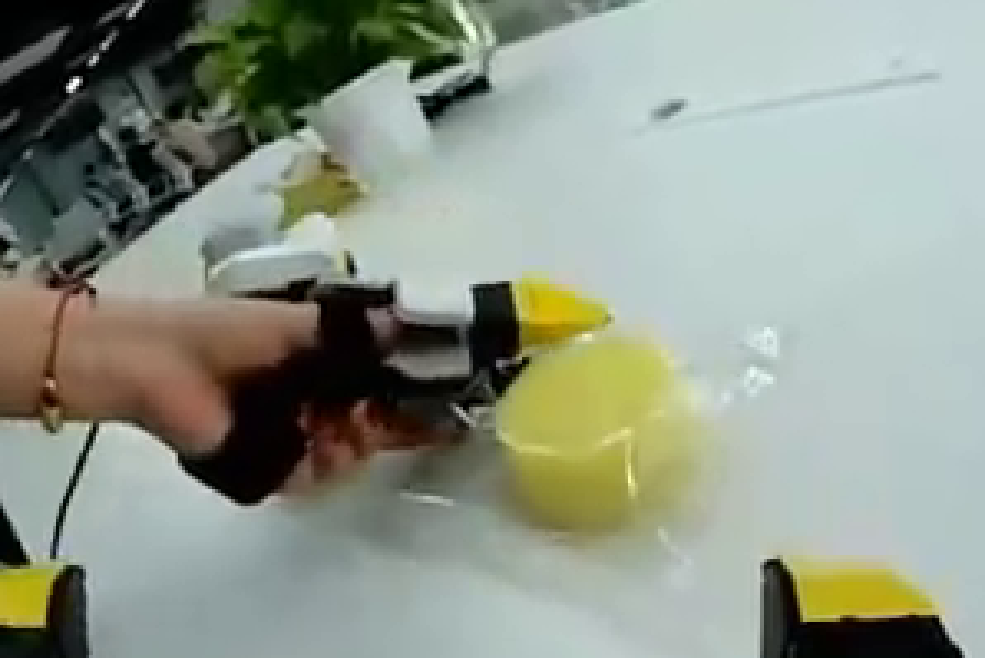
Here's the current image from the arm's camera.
The width across the round yellow silicone block @ (603, 428) works out to 7.3 centimeters.
Measured from the camera, the closer of the potted plant @ (325, 44) and the round yellow silicone block @ (603, 428) is the round yellow silicone block.
A string stretched from the round yellow silicone block @ (603, 428) to the potted plant @ (325, 44) would measure 70.3 centimeters.
